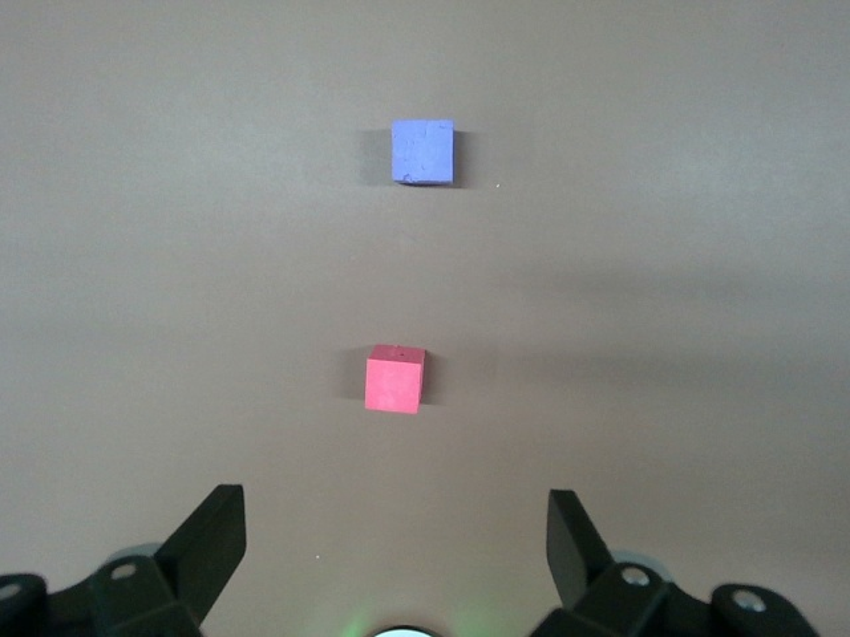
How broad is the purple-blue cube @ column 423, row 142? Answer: About 6.1 cm.
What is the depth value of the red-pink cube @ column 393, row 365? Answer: About 56.6 cm.
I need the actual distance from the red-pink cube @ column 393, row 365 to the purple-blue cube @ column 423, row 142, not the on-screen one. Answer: About 23.5 cm.
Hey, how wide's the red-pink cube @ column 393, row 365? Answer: About 6.0 cm.
